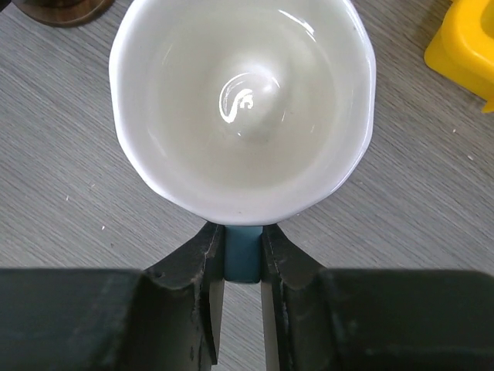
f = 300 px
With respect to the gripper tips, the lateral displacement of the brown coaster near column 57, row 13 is thirteen centimetres to the left.
